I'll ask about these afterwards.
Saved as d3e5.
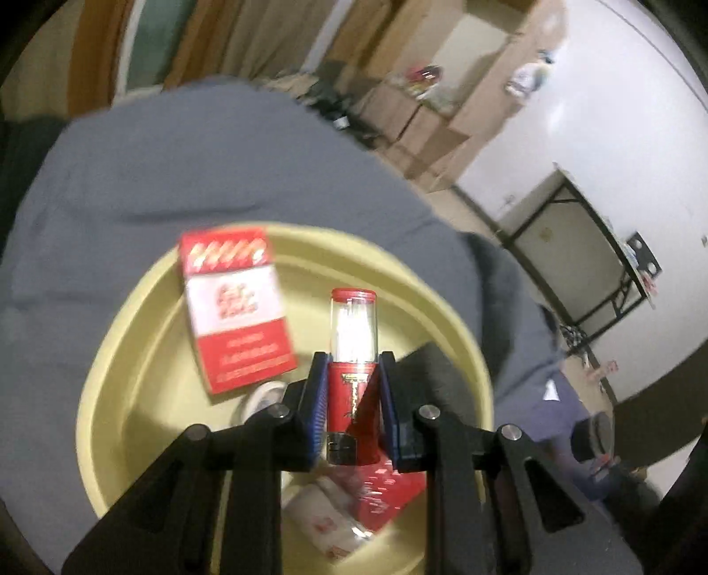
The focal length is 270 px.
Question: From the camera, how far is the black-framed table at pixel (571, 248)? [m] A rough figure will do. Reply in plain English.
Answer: 1.38 m, roughly.

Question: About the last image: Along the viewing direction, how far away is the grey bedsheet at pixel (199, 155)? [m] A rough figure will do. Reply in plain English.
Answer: I'd estimate 0.23 m.

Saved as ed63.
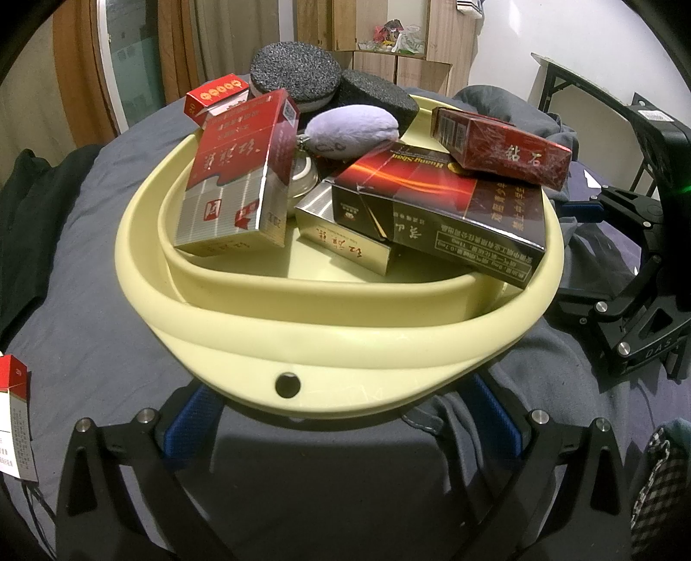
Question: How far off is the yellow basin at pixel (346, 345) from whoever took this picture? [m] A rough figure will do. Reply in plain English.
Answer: The depth is 0.07 m.

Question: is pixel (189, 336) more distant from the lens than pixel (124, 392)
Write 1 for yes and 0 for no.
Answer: 0

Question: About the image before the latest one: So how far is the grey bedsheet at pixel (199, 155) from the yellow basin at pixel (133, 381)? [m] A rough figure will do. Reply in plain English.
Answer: Roughly 0.24 m.

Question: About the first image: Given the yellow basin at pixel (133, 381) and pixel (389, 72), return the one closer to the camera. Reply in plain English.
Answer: The yellow basin at pixel (133, 381), by the look of it.

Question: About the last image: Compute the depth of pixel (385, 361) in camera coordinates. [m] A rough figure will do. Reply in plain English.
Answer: It's 0.07 m away.

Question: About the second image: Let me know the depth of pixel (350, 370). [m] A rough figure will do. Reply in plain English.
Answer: Roughly 0.07 m.

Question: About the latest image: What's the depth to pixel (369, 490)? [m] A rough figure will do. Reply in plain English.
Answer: I'd say 0.09 m.

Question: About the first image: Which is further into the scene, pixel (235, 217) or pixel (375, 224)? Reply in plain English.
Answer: I'd go with pixel (375, 224).

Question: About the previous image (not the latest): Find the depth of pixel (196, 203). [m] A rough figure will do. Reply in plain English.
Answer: It's 0.20 m away.

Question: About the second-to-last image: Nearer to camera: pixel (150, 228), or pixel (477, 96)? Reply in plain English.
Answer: Pixel (150, 228) is closer.

